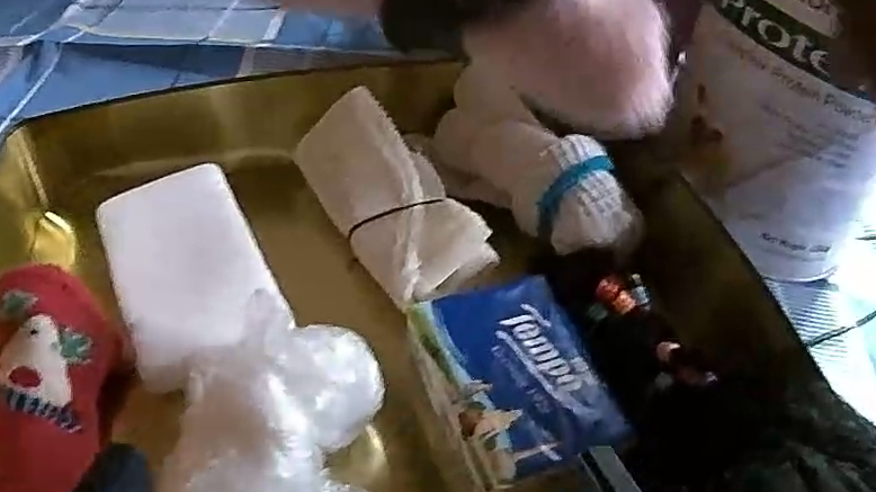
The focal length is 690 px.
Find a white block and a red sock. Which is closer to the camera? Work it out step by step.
White block: at (187, 252), depth ≈ 26.0 cm
Red sock: at (41, 393), depth ≈ 20.2 cm
Compare the depths: 20.2 < 26.0
Closer to the camera: red sock
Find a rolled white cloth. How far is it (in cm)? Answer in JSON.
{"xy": [394, 200], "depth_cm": 27.2}
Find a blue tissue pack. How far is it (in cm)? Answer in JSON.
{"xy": [507, 393], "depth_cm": 20.3}
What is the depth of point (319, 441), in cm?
19.6
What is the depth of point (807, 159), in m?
0.245
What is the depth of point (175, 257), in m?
0.259
